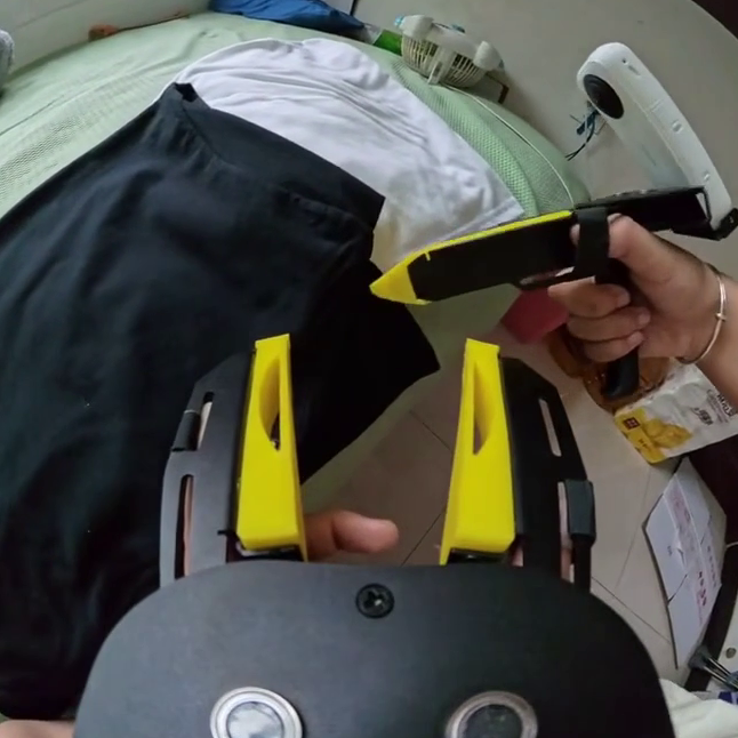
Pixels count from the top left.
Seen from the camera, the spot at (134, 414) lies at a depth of 19.7 cm.
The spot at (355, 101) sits 33.6 cm from the camera.
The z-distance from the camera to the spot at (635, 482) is 111.3 cm.
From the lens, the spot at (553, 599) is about 4.5 cm away.
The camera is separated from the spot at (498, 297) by 47.2 cm.
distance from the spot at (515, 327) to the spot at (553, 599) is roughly 128.5 cm
